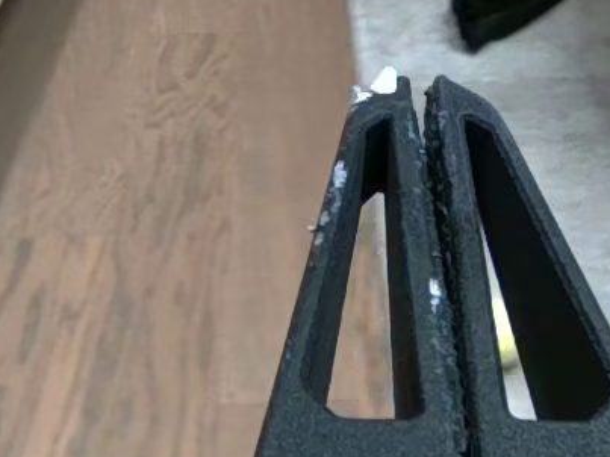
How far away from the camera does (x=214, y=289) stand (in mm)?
1035

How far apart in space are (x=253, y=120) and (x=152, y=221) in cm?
20.7

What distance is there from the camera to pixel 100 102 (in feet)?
4.178

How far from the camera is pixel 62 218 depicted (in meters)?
1.120

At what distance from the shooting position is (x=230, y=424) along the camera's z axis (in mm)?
914

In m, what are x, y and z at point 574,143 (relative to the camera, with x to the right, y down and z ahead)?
(0.322, -0.104, 1.170)

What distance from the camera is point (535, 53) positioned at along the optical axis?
130.7 centimetres

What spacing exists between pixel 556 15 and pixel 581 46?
0.276 ft

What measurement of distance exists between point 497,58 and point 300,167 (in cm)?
33.4

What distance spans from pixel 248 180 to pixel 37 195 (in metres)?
0.243

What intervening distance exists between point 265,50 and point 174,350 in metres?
0.519

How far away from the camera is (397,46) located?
1.335 meters

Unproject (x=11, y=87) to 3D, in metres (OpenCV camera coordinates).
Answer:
(-0.385, -0.188, 1.303)

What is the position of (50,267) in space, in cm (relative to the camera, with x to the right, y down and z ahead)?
(-26.9, 3.9, 106.7)

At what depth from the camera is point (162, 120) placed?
124.2 cm

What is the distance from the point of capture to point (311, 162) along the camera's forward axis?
1.167m

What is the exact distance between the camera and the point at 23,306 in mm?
1029
